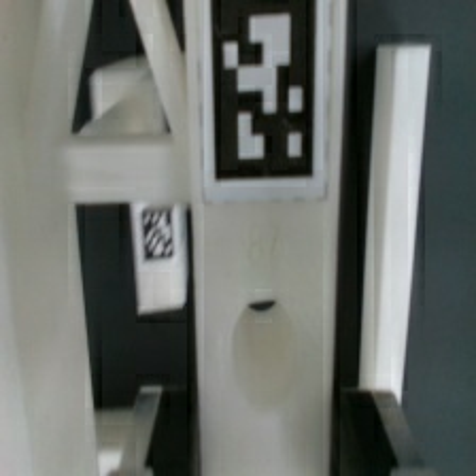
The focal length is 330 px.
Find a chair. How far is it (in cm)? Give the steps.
Pixel: (394, 213)
Edge pixels: (369, 219), (415, 223)
Apparent size = √((415 − 369)² + (223 − 219)²) = 46 px
Physical size ≈ 3.0 cm
Distance = focal length × physical size / apparent size = 330 × 3.0 / 46 = 21.5 cm
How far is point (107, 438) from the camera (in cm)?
26.7
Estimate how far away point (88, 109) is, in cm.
23.5
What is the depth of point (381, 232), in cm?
22.7
